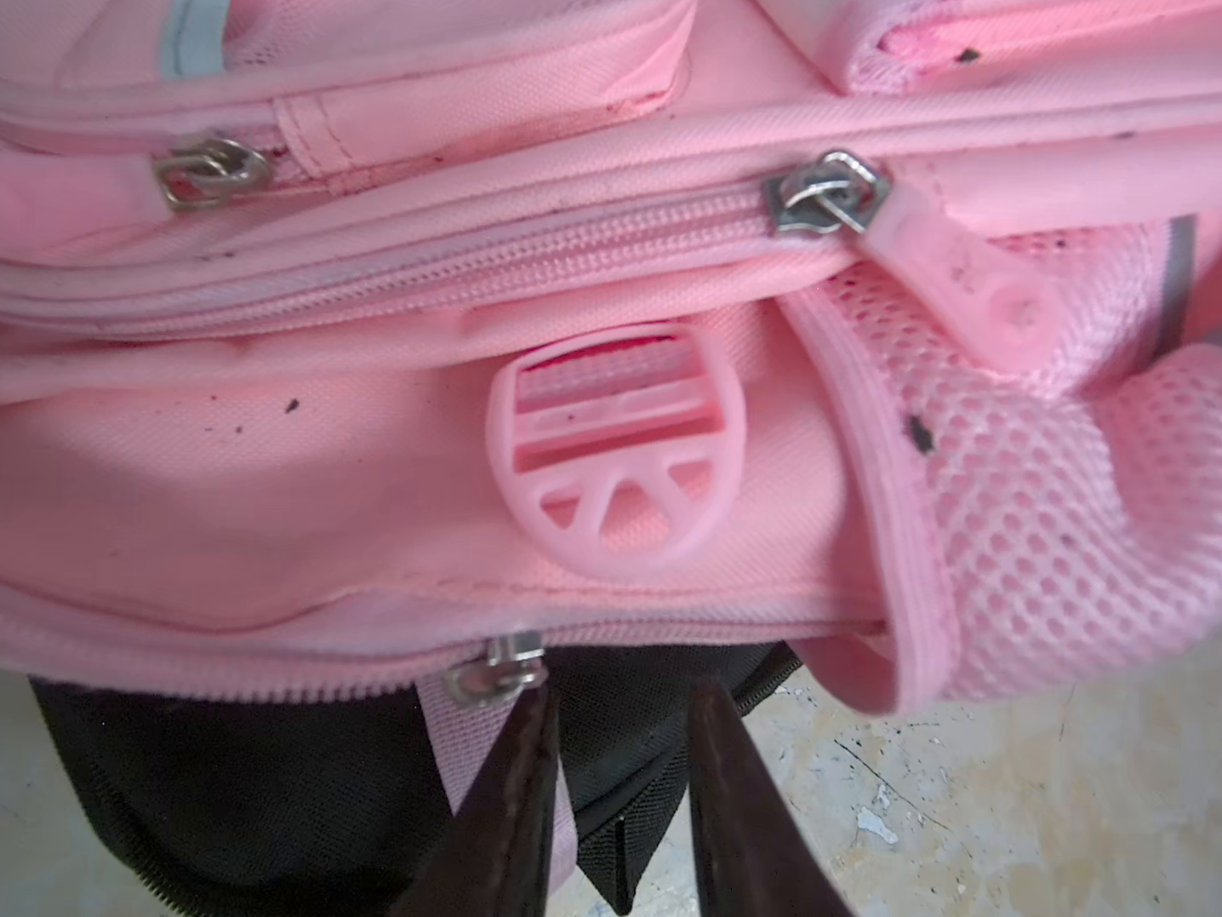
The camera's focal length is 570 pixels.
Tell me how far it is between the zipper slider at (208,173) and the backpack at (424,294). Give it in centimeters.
about 3.8 centimeters
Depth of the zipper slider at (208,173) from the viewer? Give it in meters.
about 0.089 meters
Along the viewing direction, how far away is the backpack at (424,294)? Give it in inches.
about 3.5 inches
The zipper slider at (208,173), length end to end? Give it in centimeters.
about 1.7 centimeters
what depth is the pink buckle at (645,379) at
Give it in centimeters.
about 8.5 centimeters
